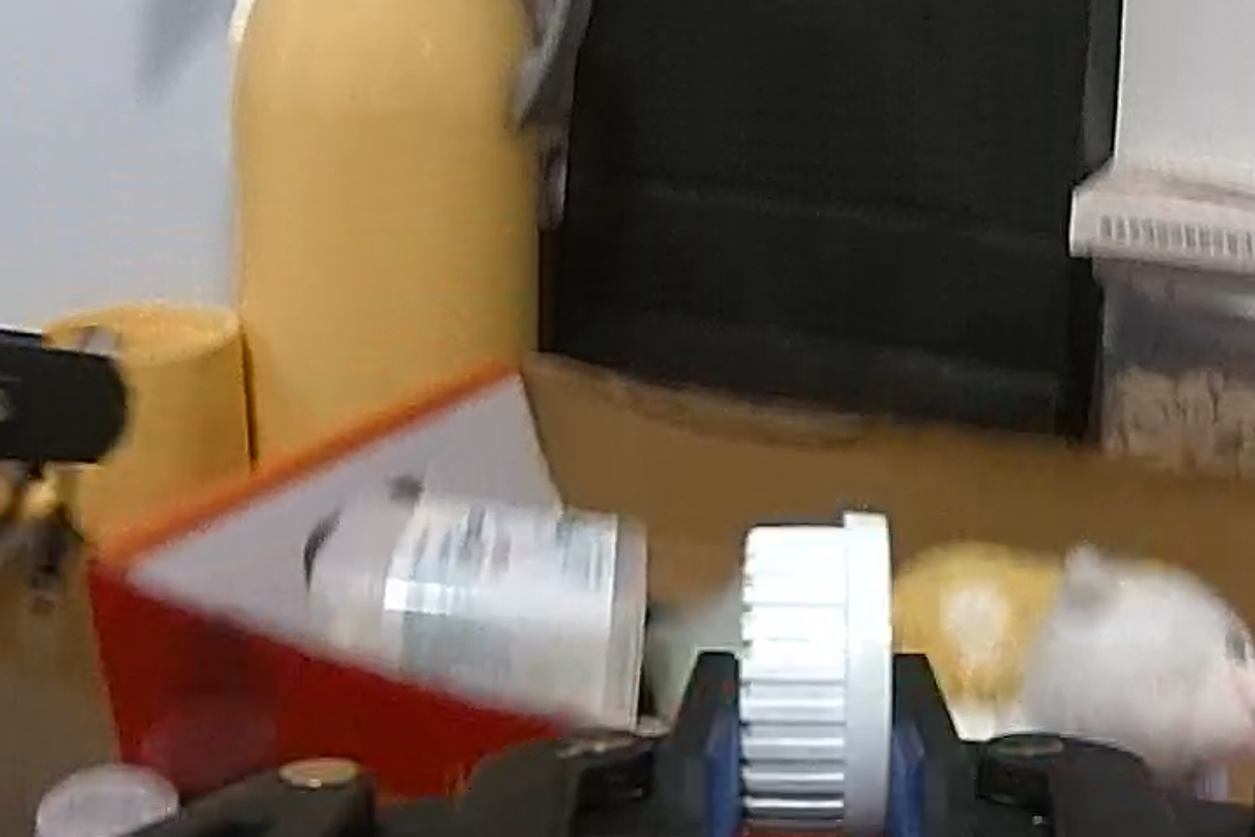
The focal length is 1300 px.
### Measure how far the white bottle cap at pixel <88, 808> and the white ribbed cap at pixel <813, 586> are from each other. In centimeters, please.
25.9

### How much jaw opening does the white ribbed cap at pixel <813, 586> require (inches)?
0.6

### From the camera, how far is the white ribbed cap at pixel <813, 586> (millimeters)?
129

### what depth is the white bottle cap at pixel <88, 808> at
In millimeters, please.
284

